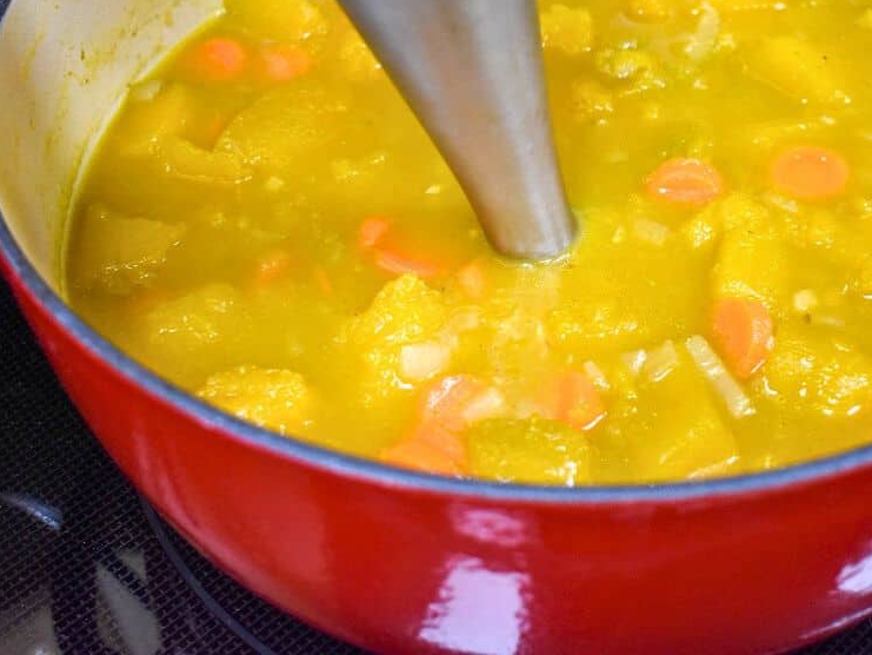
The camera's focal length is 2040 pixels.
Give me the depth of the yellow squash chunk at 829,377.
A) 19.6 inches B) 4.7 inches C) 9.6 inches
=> A) 19.6 inches
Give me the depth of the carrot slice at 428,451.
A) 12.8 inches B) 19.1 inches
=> B) 19.1 inches
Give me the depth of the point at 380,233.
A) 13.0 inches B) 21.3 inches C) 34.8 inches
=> B) 21.3 inches
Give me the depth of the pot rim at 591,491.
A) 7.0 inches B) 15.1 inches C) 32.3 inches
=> B) 15.1 inches
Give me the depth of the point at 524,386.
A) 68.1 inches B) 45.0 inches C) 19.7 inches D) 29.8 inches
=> C) 19.7 inches
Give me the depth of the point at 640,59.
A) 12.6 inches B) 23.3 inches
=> B) 23.3 inches
